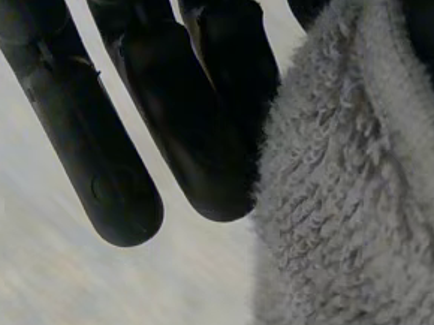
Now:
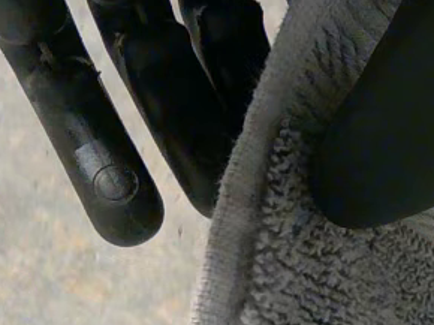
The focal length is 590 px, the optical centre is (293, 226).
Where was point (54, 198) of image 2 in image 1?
[69, 223]
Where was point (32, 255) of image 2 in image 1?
[25, 276]
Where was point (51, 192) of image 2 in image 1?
[69, 216]
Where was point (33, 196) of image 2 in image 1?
[48, 215]
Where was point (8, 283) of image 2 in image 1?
out of view
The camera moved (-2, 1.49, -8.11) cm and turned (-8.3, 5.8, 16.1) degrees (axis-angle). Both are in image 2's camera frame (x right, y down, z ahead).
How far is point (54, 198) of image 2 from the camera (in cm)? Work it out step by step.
Same point in image 1: (69, 223)
Lens distortion: small
Without the rotation = (69, 223) rotated by (8.3, -5.8, -16.1) degrees = (-6, 210)
Parallax in x = -6 - 54 = -60 px
Pixels from centre = -6 - 293 = -299 px
Depth = (focal length × move right - pixels from centre × move ahead) / parallax = (590 × (-2) - (-299) × (-8.11)) / (-60) = (-1180 - 2424.89) / (-60) = -3604.89 / (-60) = 60.1 cm
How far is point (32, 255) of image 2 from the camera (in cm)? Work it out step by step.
Same point in image 1: (25, 276)
Lens distortion: small
Without the rotation = (25, 276) rotated by (8.3, -5.8, -16.1) degrees = (-33, 276)
Parallax in x = -33 - 32 = -65 px
Pixels from centre = -33 - 293 = -326 px
Depth = (focal length × move right - pixels from centre × move ahead) / parallax = (590 × (-2) - (-326) × (-8.11)) / (-65) = (-1180 - 2643.86) / (-65) = -3823.86 / (-65) = 58.8 cm
